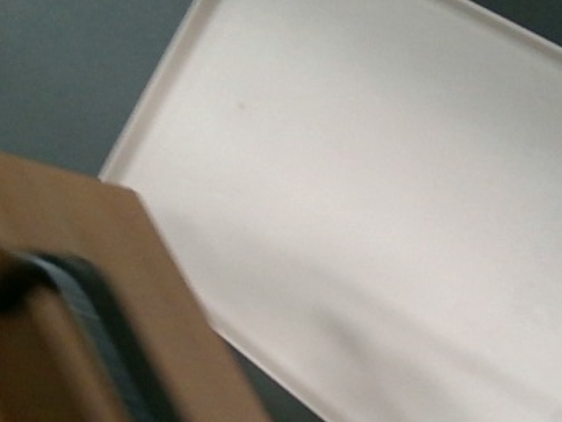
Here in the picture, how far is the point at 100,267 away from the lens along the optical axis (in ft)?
0.888

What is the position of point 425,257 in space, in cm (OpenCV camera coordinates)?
(9.2, 3.0, 39.3)

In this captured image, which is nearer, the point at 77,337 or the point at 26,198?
the point at 77,337

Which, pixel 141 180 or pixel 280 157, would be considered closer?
pixel 280 157

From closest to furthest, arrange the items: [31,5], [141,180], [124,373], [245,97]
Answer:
[124,373], [245,97], [141,180], [31,5]

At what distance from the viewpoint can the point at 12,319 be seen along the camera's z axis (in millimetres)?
215

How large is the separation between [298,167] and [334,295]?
0.301ft

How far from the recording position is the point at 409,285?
39.5cm

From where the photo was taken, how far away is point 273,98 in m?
0.456

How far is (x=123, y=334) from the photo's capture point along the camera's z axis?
206 millimetres

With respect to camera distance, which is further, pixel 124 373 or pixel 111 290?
pixel 111 290

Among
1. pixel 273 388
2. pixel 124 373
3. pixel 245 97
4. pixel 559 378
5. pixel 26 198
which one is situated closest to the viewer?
pixel 124 373

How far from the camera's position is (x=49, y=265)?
216 mm

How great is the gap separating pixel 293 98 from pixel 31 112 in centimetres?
23.7

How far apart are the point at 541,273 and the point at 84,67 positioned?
0.387 meters

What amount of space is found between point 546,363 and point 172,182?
0.960ft

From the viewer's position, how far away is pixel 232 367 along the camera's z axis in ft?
0.919

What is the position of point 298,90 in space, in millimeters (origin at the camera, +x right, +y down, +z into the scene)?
(13, -83, 448)

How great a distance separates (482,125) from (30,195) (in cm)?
26.1

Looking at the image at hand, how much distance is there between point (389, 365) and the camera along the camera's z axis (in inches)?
15.50

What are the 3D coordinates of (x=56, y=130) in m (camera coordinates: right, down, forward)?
(-0.179, -0.064, 0.540)

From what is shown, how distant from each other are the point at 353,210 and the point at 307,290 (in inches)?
2.46

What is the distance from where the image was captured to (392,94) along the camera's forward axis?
418 mm
